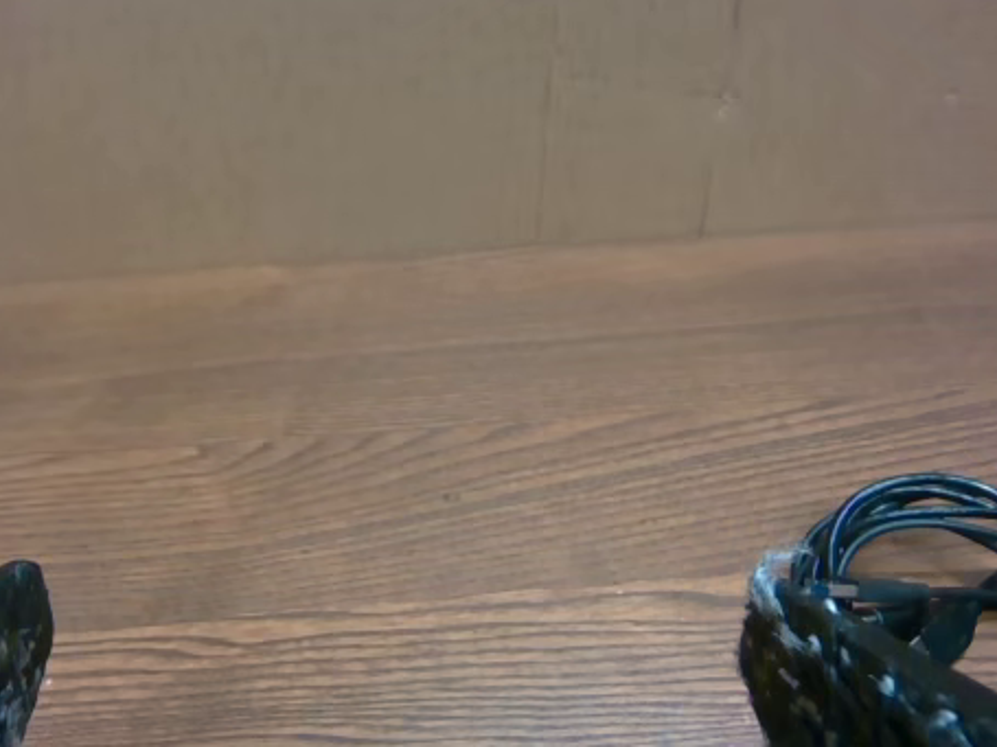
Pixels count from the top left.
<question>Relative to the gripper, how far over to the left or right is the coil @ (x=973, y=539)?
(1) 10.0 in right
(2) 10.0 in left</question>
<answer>1</answer>
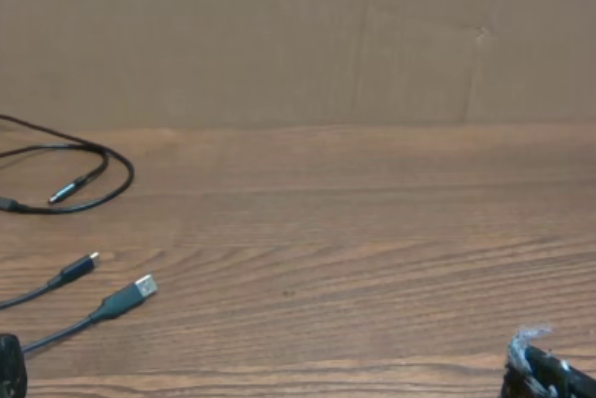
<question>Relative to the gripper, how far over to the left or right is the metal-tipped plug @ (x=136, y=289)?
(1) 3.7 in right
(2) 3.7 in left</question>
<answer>2</answer>
